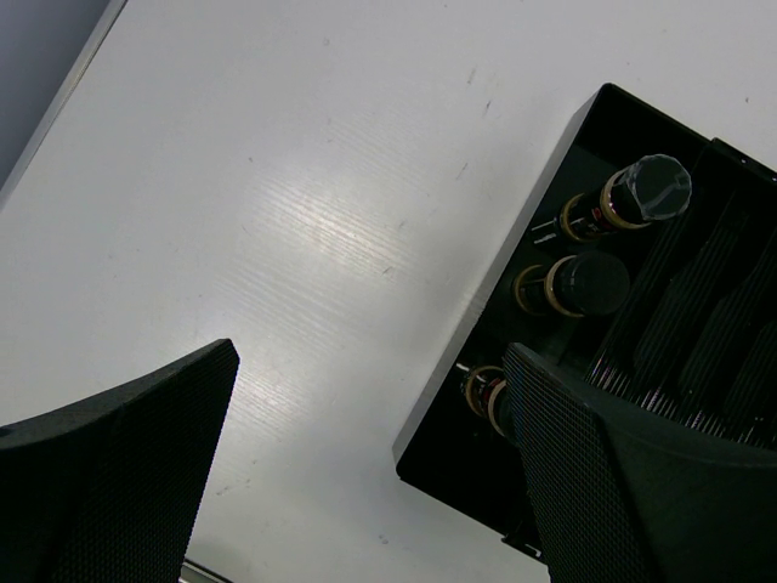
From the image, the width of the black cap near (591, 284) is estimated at 4 cm.
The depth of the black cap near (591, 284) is 28 cm.
